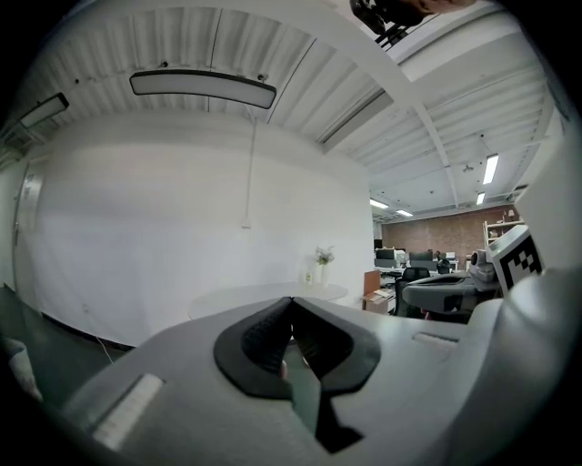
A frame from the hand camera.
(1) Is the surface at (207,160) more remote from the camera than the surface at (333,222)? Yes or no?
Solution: No.
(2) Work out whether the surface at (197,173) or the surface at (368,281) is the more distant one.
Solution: The surface at (368,281) is farther.
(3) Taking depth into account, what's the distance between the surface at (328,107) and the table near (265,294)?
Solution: approx 81.3 inches
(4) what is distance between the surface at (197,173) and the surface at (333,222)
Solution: approx 62.2 inches
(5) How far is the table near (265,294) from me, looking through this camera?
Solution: The depth is 46.6 inches.
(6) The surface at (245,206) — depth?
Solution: 48.7 inches, roughly.
